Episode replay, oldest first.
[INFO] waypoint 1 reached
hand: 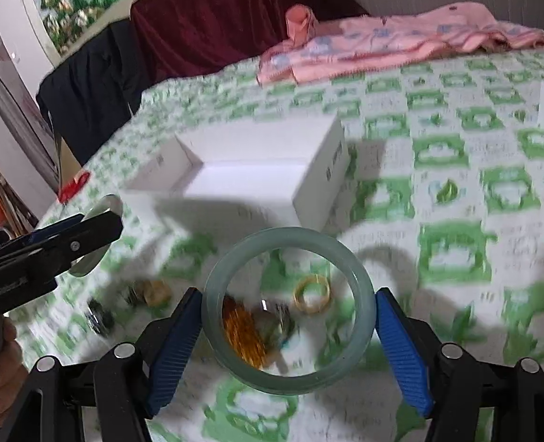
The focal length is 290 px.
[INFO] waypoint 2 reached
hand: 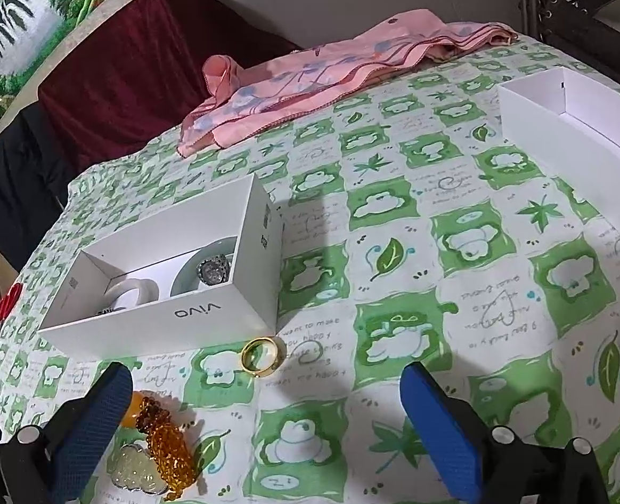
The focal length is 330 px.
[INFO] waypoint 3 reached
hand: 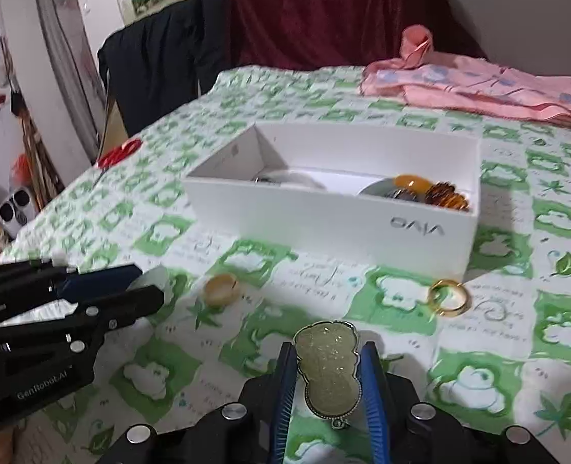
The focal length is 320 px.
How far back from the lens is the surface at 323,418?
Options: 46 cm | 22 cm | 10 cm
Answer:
10 cm
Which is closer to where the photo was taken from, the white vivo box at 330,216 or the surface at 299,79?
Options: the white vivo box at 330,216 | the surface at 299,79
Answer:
the white vivo box at 330,216
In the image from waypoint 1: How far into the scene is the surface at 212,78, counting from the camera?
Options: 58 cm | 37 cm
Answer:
58 cm
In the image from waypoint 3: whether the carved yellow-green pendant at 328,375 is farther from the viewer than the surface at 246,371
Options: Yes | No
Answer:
No
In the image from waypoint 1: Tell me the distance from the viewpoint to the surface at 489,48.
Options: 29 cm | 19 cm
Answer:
29 cm
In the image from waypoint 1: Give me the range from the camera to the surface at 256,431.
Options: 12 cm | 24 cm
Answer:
12 cm
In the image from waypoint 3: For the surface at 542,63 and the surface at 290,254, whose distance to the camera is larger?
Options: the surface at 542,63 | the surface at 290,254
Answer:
the surface at 542,63
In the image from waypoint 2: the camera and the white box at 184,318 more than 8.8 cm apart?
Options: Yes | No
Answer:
Yes
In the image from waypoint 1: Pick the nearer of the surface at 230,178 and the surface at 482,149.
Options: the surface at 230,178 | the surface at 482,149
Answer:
the surface at 482,149
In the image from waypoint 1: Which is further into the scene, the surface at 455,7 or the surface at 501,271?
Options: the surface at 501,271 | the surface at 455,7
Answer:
the surface at 455,7
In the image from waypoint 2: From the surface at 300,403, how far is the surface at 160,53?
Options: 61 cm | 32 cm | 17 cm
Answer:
61 cm
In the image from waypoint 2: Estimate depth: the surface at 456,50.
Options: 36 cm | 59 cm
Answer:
36 cm
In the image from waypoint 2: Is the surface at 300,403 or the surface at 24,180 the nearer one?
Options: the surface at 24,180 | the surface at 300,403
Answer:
the surface at 300,403
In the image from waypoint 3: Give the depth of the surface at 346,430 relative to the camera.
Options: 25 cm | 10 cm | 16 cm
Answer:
10 cm
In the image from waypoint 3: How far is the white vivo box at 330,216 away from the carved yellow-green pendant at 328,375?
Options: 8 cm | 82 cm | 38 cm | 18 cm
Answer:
8 cm
